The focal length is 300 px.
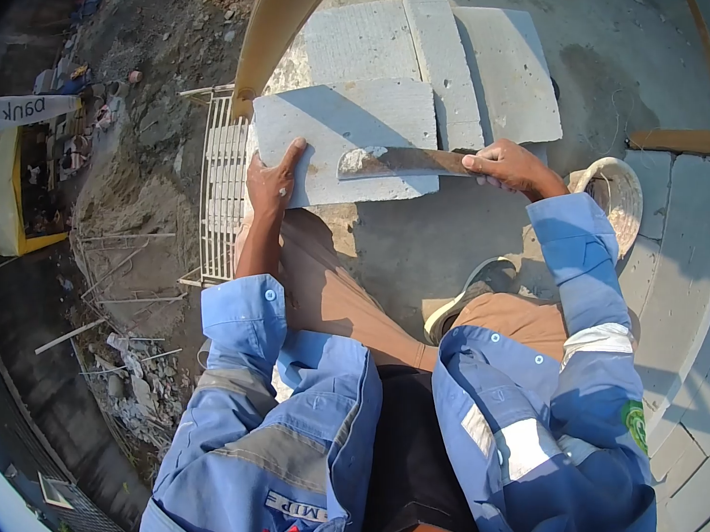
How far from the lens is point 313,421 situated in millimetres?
245

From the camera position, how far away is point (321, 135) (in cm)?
43.2

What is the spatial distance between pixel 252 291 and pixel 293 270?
126mm

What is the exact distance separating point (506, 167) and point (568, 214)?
0.114 metres

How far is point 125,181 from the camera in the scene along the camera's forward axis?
349.9 cm

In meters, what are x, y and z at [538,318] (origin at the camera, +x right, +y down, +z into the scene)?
(0.320, 0.091, 0.443)

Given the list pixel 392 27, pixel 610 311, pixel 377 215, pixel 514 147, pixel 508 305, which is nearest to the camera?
pixel 610 311

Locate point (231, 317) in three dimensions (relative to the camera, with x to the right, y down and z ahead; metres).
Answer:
(-0.163, 0.067, 0.361)

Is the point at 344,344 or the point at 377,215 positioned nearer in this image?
the point at 344,344

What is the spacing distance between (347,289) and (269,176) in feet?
0.742

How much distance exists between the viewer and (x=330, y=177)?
45.4cm

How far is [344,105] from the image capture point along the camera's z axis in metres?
0.415

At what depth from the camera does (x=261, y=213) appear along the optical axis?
42.1cm

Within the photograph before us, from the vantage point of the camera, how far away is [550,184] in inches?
12.99

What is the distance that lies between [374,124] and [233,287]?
12.34 inches

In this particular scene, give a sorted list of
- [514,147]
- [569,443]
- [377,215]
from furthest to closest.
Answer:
[377,215] > [514,147] > [569,443]

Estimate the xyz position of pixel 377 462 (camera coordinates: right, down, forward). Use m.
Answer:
(0.017, 0.175, 0.221)

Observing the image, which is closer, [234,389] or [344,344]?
[234,389]

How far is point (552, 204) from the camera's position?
1.073 feet

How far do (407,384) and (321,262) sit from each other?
248mm

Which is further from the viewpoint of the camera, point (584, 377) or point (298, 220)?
point (298, 220)

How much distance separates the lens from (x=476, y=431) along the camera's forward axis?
194 millimetres

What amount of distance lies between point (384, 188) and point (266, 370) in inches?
12.51
